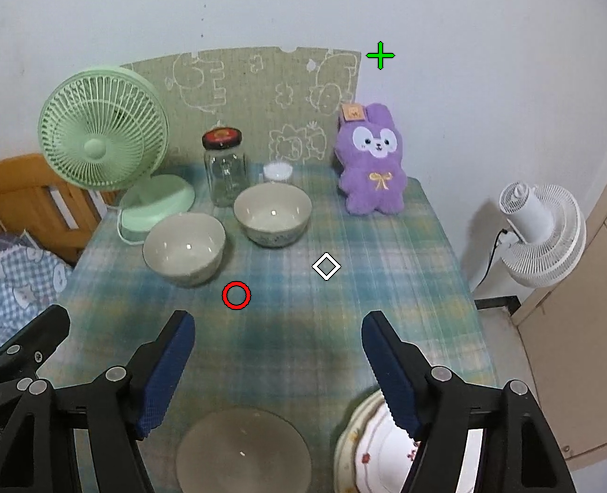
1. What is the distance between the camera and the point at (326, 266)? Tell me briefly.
The point at (326, 266) appears at a camera distance of 45.4 cm.
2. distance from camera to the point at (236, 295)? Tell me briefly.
In this image, the depth of the point at (236, 295) is roughly 40.8 cm.
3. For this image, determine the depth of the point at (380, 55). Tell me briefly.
The camera is separated from the point at (380, 55) by 45.3 cm.
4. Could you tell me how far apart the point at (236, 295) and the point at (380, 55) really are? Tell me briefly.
Between the point at (236, 295) and the point at (380, 55), the distance is 50.5 cm.
